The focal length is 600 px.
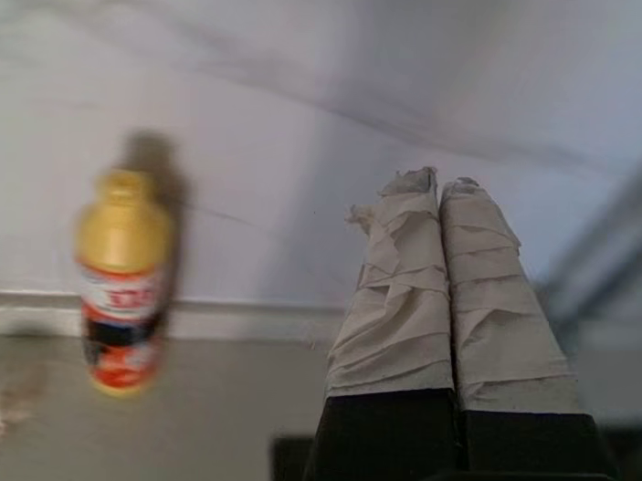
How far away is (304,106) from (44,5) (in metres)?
0.139

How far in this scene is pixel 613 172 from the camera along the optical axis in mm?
421

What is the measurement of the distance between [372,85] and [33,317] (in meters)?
0.321

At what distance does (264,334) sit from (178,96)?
0.877ft

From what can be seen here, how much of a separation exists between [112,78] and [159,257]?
0.102 metres

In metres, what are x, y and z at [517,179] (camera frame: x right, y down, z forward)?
(0.142, -0.044, 0.415)

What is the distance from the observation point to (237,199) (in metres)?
0.406

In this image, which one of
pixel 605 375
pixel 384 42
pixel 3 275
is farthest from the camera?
pixel 605 375

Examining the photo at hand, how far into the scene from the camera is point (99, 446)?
1.541 ft

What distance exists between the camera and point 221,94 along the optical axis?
1.095 ft

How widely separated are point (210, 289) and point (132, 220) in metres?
0.170

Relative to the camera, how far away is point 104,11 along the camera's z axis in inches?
11.51

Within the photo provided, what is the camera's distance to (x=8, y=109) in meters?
0.331

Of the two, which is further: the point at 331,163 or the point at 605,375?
the point at 605,375

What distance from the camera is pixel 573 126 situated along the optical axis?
1.254 ft

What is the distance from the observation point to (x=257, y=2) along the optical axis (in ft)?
0.969

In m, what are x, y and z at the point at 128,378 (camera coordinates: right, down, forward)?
(-0.144, 0.104, 0.466)

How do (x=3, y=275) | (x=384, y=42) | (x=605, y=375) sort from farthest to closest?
(x=605, y=375)
(x=3, y=275)
(x=384, y=42)

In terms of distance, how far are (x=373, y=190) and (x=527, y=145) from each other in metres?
0.110

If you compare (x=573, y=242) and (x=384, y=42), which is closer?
(x=384, y=42)

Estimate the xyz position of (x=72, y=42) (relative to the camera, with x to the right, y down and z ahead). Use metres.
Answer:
(-0.122, -0.099, 0.302)

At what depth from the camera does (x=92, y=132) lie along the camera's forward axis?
34.8 cm
